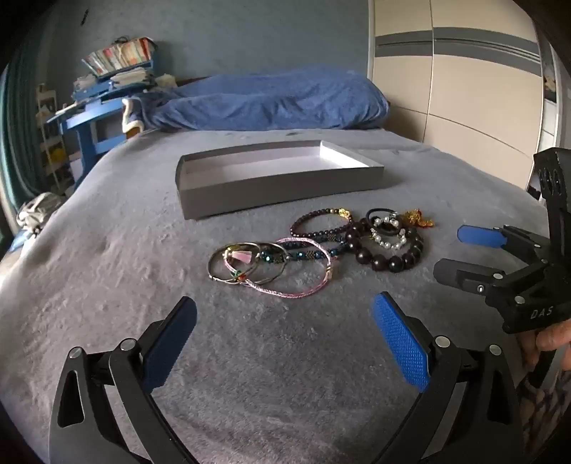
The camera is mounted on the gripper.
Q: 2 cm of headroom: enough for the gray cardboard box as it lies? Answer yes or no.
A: No
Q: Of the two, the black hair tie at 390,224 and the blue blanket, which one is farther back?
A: The blue blanket
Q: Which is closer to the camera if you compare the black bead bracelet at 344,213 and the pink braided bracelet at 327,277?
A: The pink braided bracelet
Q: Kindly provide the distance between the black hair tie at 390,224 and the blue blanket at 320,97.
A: 103.0 cm
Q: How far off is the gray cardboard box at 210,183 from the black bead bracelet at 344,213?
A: 20.5 cm
